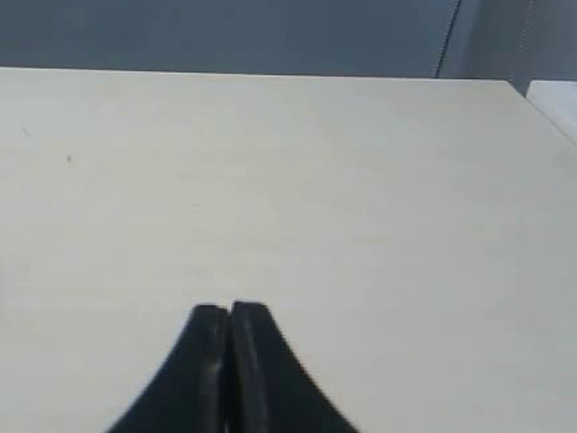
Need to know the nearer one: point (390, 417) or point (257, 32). It looks like point (390, 417) is nearer.
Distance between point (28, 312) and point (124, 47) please Roughly 22.0 inches in a straight line.
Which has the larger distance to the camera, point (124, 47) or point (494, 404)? Point (124, 47) is the more distant one.
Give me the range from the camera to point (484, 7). Roughly 37.0 inches from the viewpoint.
